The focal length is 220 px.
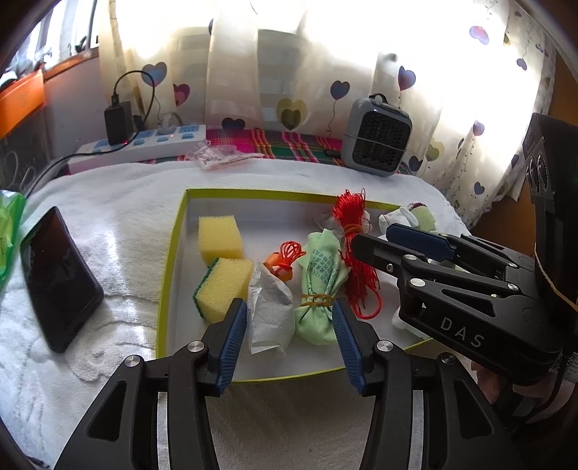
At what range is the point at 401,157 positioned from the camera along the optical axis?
33.8 cm

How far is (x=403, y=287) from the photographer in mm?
90

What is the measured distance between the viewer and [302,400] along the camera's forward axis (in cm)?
12.1

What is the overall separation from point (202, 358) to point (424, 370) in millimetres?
83

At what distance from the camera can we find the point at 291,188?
10.17 inches

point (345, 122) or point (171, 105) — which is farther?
point (345, 122)

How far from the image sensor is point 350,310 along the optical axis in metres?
0.102

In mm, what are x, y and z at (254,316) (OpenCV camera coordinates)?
(-19, 39, 117)

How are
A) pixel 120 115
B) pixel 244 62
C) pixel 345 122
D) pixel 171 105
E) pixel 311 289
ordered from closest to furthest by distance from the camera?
pixel 311 289 < pixel 120 115 < pixel 244 62 < pixel 171 105 < pixel 345 122

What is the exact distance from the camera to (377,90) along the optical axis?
36.6 centimetres

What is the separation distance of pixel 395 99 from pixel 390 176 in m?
0.227

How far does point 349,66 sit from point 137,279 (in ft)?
1.513

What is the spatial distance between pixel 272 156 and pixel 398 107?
361mm

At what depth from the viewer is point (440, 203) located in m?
0.349

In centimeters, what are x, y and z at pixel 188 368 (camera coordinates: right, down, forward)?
(-3.4, 4.2, 6.2)

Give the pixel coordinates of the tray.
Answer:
(169, 260)

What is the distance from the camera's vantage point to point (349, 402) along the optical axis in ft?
0.404
